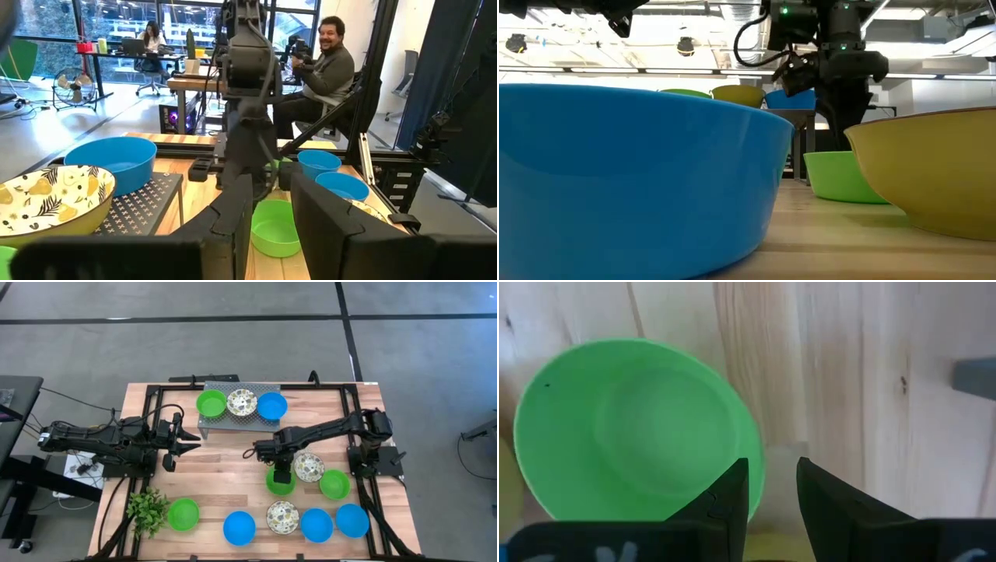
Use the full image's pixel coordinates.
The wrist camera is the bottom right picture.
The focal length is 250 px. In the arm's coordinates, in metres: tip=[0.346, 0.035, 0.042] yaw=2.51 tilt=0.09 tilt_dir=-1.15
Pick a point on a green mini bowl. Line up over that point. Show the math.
Green mini bowl: pixel (631, 430)
Spot straight below the gripper: (772, 425)
Error right in the image ≈ -0.094 m
Error up in the image ≈ -0.004 m
Image right, in the arm's axes = (cos(yaw), sin(yaw)) = (cos(2.51), sin(2.51)) = (-0.807, 0.590)
Image up, in the arm's axes = (-sin(yaw), cos(yaw)) = (-0.590, -0.807)
Move = error right × image right + error up × image up = -0.094 × (-0.807, 0.590) + (-0.004) × (-0.590, -0.807) = (0.078, -0.052) m
Goal = tip + move = (0.346, 0.035) + (0.078, -0.052) = (0.424, -0.017) m
Distance to move = √(0.078² + (-0.052)²) = 0.094 m
Lined up before moving (within 0.02 m)? 0.094 ≥ 0.02, so no
